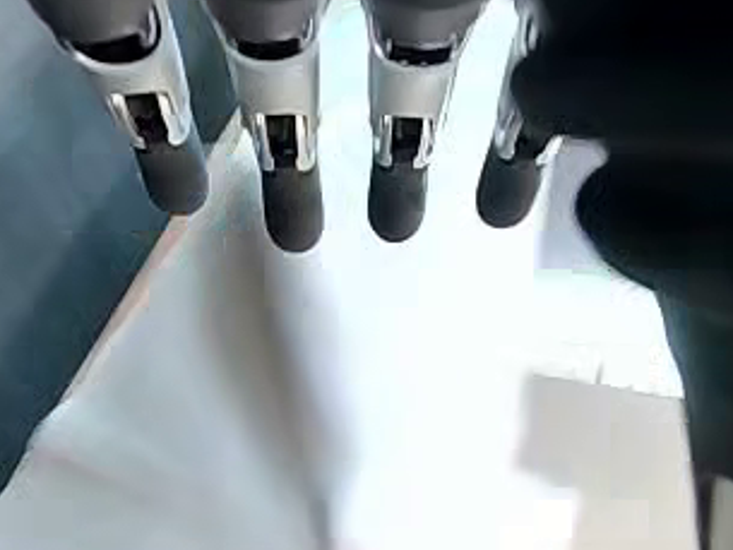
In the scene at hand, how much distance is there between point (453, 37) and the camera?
0.120 meters

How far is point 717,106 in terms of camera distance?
0.067 meters

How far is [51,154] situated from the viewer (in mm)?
988

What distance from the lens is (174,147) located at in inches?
6.51

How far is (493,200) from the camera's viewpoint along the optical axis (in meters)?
0.150

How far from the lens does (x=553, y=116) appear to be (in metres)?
0.083

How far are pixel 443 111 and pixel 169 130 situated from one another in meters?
0.057

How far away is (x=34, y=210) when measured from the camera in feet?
3.172

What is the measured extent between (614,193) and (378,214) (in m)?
0.088

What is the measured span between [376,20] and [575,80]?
0.172 ft

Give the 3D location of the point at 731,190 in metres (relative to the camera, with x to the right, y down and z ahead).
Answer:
(0.035, -0.008, 0.072)

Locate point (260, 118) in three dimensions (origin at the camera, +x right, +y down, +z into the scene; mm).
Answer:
(-21, -30, 157)

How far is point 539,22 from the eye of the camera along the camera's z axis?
78mm

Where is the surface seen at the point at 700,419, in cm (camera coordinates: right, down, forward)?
(4.3, 1.9, 9.4)

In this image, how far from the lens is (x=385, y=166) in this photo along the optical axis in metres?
0.153
